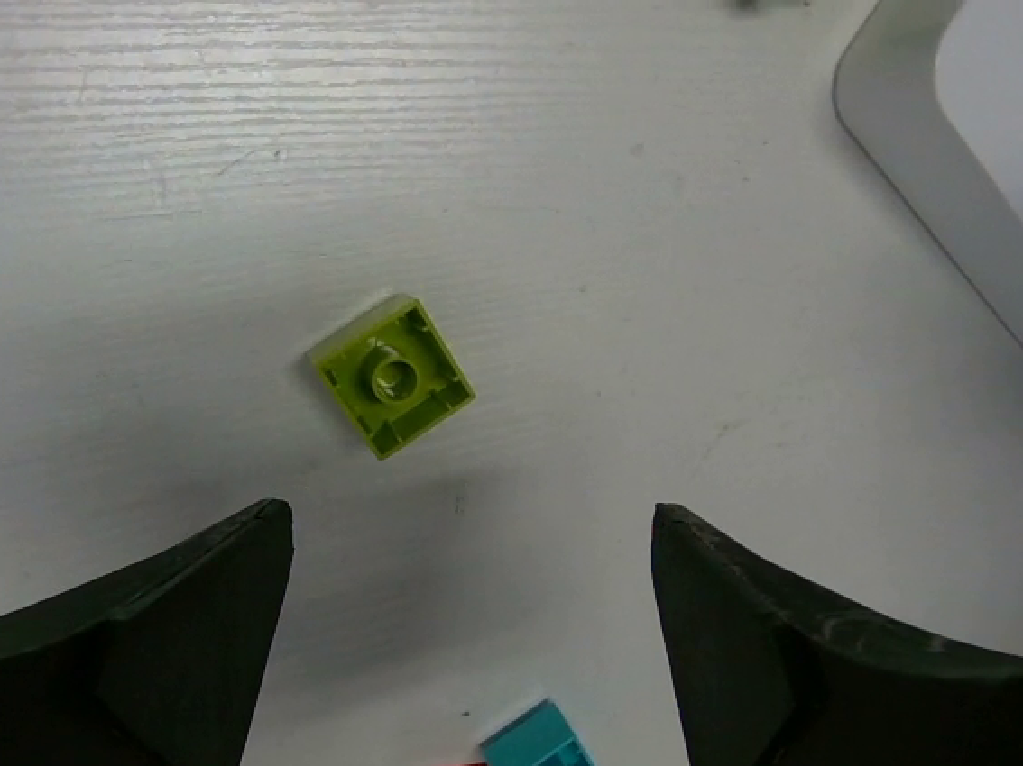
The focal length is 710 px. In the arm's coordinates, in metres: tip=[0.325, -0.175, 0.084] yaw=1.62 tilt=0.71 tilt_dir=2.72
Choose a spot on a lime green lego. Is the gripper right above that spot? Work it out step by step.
Lime green lego: at (388, 368)
Spot straight below the gripper: (412, 458)
Gap right in the image ≈ -0.004 m
Gap up in the image ≈ 0.024 m
Image right, in the arm's axes = (cos(yaw), sin(yaw)) = (cos(1.62), sin(1.62)) = (-0.049, 0.999)
Image up, in the arm's axes = (-sin(yaw), cos(yaw)) = (-0.999, -0.049)
Move = gap right × image right + gap up × image up = -0.004 × (-0.049, 0.999) + 0.024 × (-0.999, -0.049) = (-0.024, -0.005) m
New position = tip + move = (0.325, -0.175) + (-0.024, -0.005) = (0.301, -0.180) m
Length of the move = √((-0.024)² + (-0.005)²) = 0.025 m
Lined up (within 0.02 m)? 0.025 ≥ 0.02, so no
